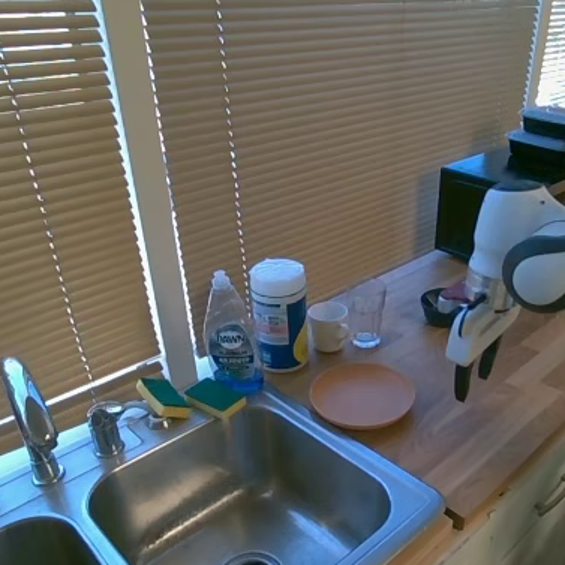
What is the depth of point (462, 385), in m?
0.965
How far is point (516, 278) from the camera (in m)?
0.756
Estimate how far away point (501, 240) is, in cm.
83.8
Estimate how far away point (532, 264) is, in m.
0.739
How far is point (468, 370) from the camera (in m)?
0.940
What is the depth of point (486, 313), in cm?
88.7
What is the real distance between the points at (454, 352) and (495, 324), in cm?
9.8
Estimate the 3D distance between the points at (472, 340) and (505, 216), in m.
0.184
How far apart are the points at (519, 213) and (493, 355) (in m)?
0.285
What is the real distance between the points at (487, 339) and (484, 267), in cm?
12.5
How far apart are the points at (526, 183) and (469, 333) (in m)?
0.222
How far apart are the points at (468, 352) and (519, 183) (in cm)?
25.0
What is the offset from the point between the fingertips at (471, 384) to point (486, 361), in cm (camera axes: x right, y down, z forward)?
2.9, -3.7, 1.3
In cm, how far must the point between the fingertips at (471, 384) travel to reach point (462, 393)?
5.0
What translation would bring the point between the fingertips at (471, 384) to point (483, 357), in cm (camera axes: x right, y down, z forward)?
2.4, -4.5, 1.3
